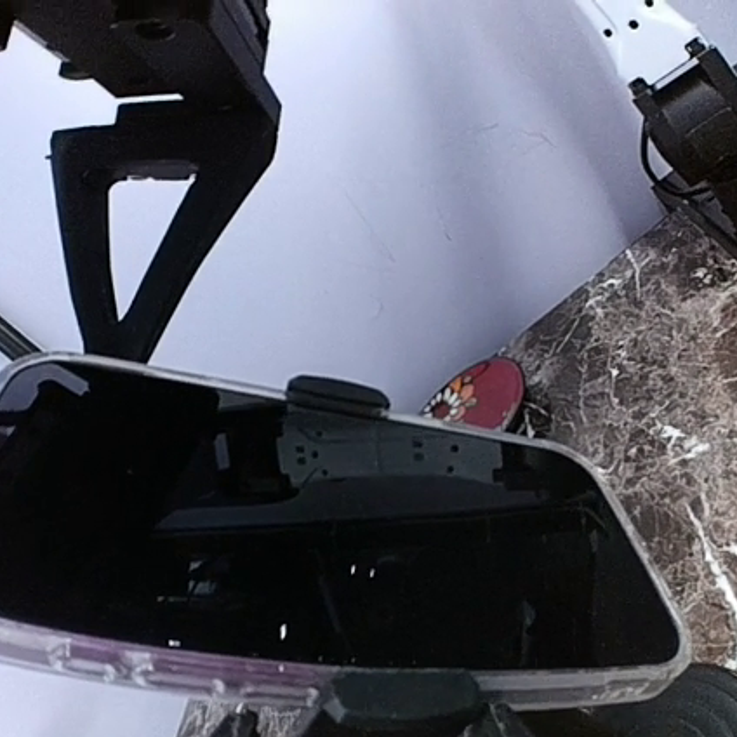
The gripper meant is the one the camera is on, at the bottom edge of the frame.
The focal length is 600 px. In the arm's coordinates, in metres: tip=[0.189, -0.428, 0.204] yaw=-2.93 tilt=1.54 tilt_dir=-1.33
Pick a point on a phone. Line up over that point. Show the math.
Phone: pixel (282, 539)
Going straight down, the gripper lands at: (368, 735)
Error right in the picture ≈ 0.004 m
Error up in the picture ≈ 0.029 m
Picture right, in the arm's axes = (cos(yaw), sin(yaw)) = (cos(-2.93), sin(-2.93)) = (-0.978, -0.210)
Picture up, in the arm's axes = (-sin(yaw), cos(yaw)) = (0.210, -0.978)
Move = error right · picture right + error up · picture up = 0.004 · (-0.978, -0.210) + 0.029 · (0.210, -0.978) = (0.002, -0.029) m
New position = tip + move = (0.189, -0.428) + (0.002, -0.029) = (0.191, -0.457) m
Length of the move = √(0.002² + (-0.029)²) = 0.029 m
Lined up already (within 0.02 m)? 0.029 ≥ 0.02, so no
